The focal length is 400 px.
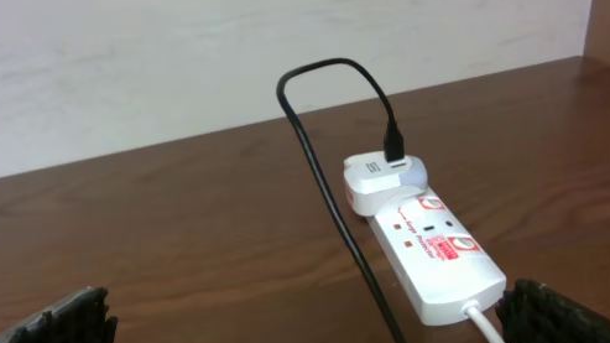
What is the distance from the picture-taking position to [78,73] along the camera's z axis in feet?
1.79

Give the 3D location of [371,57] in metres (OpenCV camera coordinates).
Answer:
(0.101, -0.171, 0.610)

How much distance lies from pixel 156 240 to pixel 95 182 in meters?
0.19

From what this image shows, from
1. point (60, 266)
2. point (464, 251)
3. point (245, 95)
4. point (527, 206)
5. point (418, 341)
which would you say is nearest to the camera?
point (418, 341)

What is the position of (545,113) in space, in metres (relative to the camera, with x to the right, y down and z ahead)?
(0.304, -0.074, 0.513)

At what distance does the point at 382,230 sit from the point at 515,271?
0.10 metres

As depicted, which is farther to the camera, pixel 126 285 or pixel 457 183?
pixel 457 183

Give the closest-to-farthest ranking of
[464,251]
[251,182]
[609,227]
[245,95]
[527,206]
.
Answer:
[464,251]
[609,227]
[527,206]
[251,182]
[245,95]

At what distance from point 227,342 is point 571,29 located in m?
0.69

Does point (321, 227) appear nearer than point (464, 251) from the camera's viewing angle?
No

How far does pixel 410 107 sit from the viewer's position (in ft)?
1.93

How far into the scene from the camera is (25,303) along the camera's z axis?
351 millimetres

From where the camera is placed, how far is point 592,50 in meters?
0.65

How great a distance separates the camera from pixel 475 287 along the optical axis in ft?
0.87

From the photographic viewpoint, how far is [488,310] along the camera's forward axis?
10.68 inches

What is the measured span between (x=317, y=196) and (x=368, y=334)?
6.98 inches

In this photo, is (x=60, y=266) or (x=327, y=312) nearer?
(x=327, y=312)

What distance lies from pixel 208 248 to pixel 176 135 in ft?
0.94

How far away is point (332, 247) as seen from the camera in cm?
35.3

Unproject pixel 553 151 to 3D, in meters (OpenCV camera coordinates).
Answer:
(0.267, -0.021, 0.435)

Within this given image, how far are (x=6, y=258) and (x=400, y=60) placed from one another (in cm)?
57.0

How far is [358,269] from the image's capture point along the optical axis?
32.6cm

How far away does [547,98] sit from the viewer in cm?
54.6
